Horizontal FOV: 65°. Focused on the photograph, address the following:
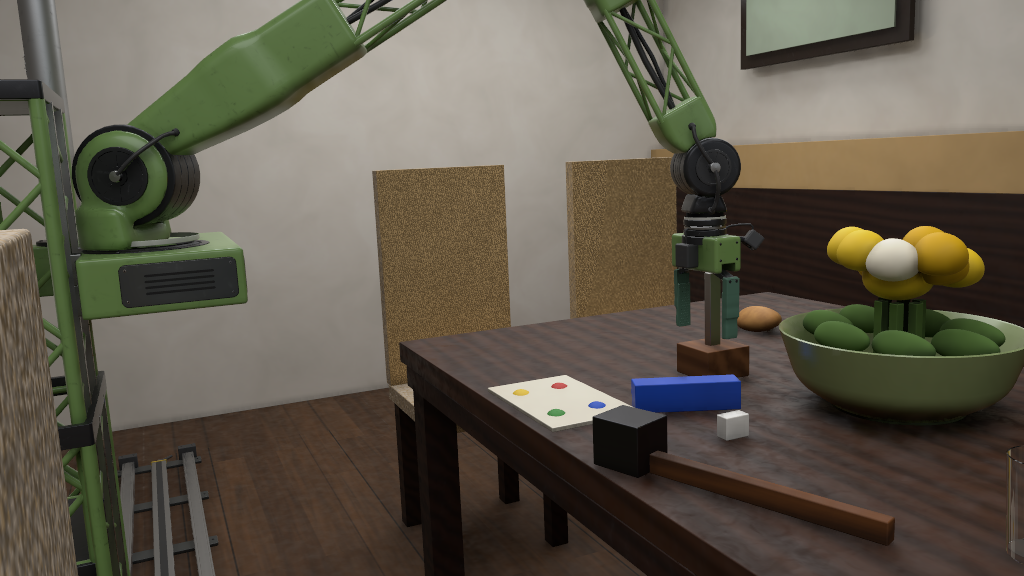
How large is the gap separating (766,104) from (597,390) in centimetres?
303.5

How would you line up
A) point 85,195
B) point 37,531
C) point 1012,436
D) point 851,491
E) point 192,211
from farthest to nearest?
1. point 192,211
2. point 1012,436
3. point 85,195
4. point 851,491
5. point 37,531

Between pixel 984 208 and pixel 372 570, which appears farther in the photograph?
pixel 984 208

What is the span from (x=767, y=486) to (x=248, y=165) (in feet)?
11.259

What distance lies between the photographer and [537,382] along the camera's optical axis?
154.5 centimetres

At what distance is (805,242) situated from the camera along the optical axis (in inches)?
149.03

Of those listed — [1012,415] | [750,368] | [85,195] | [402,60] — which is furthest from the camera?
[402,60]

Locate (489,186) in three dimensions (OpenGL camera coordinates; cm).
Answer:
(-7.5, 33.9, -266.9)

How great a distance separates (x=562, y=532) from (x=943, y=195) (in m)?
1.988

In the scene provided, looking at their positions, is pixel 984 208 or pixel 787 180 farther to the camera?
pixel 787 180

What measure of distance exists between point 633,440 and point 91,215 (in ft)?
2.630

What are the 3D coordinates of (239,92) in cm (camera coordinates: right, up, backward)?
(-37.6, 27.0, -110.1)

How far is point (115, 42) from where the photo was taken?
359.3cm

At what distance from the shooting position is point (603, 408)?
53.89 inches

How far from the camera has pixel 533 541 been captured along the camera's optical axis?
2527 mm

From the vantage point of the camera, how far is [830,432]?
1231mm

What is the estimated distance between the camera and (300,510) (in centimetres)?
283.0

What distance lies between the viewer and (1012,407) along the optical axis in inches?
51.55

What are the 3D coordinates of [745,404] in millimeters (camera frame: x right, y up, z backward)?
(405, -202, -1383)

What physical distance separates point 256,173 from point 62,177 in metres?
2.830

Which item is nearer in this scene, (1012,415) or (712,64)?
(1012,415)

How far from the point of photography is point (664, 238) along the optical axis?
2989mm

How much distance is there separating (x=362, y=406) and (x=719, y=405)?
9.561 feet
